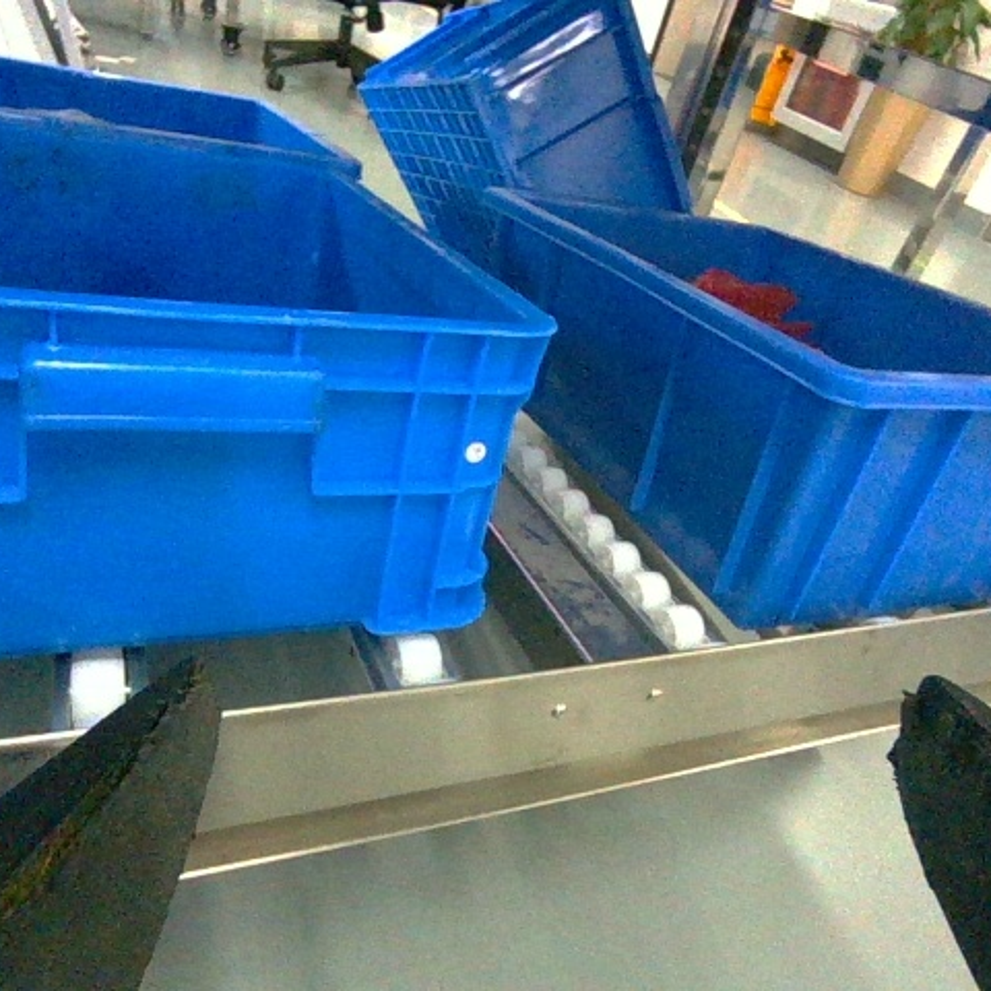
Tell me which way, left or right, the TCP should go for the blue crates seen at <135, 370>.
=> left
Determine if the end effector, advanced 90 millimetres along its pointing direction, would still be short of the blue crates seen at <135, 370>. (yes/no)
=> yes
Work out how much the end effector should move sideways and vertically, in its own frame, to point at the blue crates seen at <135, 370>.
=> left 133 millimetres; down 30 millimetres
